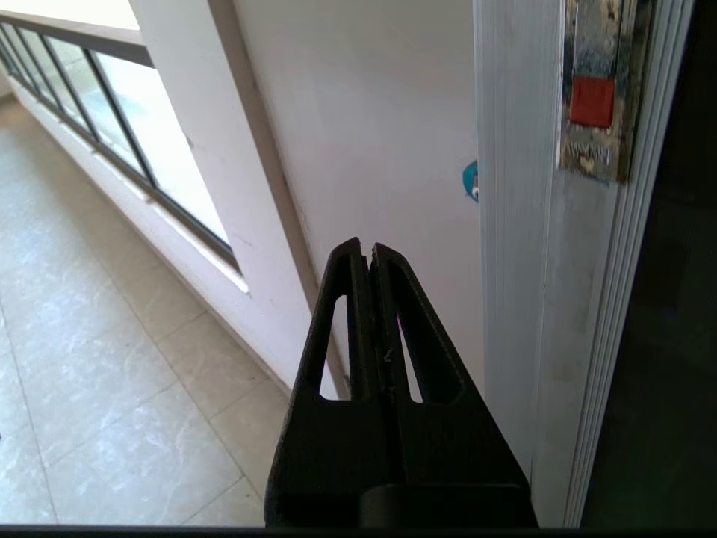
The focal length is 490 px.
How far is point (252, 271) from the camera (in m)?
1.372
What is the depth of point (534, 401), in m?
0.274
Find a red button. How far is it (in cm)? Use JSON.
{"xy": [594, 100], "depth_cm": 15.2}
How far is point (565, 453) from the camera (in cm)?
27.7
